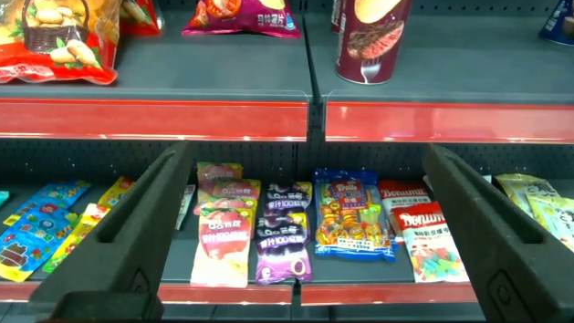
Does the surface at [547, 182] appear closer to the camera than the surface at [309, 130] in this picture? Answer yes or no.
No.
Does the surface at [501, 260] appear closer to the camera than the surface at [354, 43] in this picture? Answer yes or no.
Yes.
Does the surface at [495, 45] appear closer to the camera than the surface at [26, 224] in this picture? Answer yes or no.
Yes.
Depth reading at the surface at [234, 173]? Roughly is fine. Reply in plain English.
From where the picture was taken, the surface at [234, 173] is about 762 millimeters away.
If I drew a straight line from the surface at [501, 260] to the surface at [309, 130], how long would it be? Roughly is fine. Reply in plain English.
Going straight from the surface at [501, 260] to the surface at [309, 130] covers 250 millimeters.
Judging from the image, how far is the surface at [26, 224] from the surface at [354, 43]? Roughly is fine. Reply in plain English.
Going straight from the surface at [26, 224] to the surface at [354, 43] covers 843 millimeters.
